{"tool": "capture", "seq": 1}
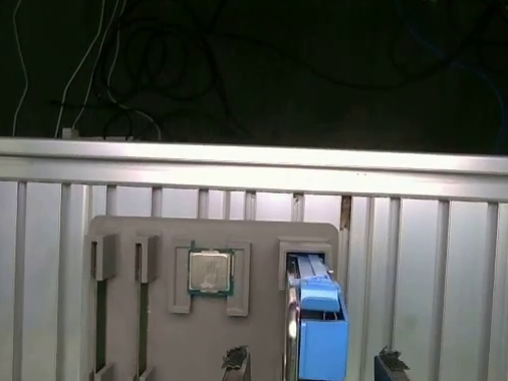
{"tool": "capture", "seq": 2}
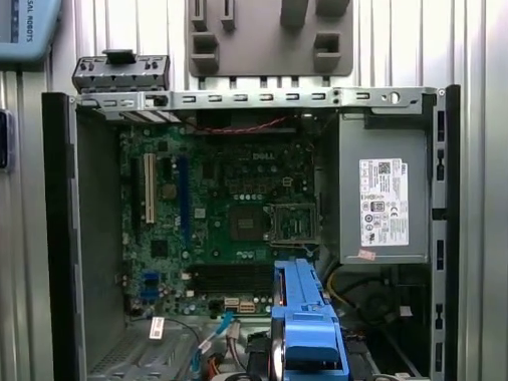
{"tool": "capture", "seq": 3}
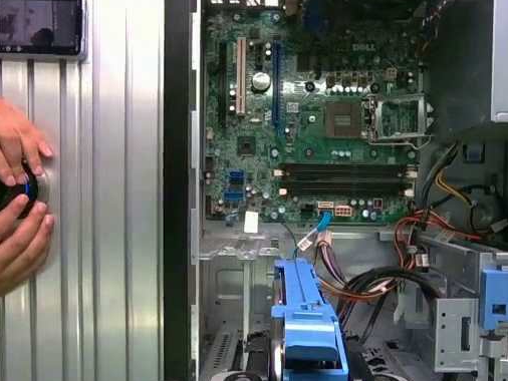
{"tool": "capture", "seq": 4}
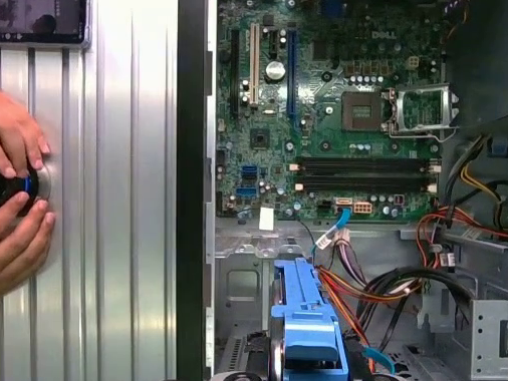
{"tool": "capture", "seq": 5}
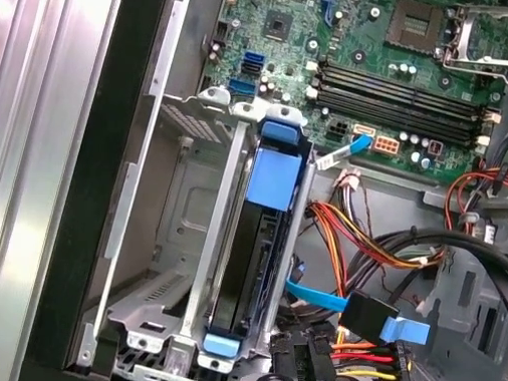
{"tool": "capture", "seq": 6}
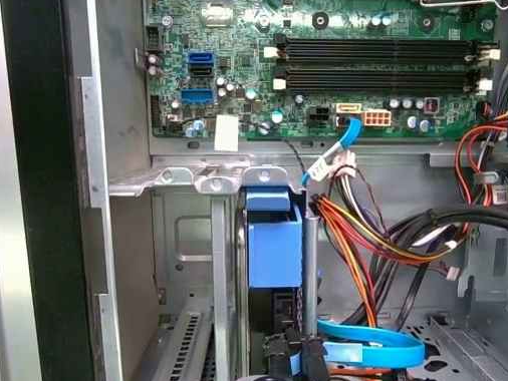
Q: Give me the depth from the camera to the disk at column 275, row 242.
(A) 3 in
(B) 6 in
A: (B)
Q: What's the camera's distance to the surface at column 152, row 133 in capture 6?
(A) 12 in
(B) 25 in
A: (A)
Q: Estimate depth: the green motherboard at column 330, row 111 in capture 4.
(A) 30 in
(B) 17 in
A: (B)
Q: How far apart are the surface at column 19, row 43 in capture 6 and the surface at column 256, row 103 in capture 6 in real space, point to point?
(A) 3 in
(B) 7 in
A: (B)
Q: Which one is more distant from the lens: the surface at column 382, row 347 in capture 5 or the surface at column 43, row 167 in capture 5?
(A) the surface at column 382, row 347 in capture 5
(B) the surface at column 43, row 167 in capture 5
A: (B)
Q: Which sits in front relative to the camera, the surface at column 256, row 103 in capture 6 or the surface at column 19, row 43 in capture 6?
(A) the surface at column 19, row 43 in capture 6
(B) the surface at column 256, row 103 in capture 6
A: (A)
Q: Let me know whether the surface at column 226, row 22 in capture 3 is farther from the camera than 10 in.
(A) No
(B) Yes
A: (B)
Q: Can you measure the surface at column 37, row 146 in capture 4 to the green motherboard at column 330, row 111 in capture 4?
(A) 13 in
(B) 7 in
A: (A)
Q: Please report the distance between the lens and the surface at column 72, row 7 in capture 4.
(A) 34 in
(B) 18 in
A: (B)
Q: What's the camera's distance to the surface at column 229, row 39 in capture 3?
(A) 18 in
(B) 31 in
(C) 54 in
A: (A)
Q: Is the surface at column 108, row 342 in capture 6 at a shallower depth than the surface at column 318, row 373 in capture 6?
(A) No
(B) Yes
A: (A)
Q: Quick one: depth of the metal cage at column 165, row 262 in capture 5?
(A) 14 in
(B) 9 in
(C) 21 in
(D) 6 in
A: (A)
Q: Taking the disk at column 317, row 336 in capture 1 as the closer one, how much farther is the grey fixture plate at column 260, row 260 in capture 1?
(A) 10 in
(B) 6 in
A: (B)
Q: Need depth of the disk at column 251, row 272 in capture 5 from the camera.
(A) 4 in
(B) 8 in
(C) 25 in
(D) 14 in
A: (B)
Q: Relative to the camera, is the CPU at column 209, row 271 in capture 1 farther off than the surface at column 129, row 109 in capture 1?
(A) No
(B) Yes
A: (A)
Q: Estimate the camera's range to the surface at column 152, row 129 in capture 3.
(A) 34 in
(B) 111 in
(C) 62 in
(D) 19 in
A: (D)
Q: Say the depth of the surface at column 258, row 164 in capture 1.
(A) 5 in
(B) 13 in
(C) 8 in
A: (B)
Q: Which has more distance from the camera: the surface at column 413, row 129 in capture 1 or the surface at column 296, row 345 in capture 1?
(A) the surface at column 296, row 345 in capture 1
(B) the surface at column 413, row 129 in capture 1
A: (B)
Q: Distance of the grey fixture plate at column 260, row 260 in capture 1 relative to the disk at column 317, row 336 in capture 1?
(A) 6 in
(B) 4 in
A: (A)
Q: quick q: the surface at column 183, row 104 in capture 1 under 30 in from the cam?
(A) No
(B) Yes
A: (A)
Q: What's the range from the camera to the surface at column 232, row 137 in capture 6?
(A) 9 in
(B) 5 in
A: (A)
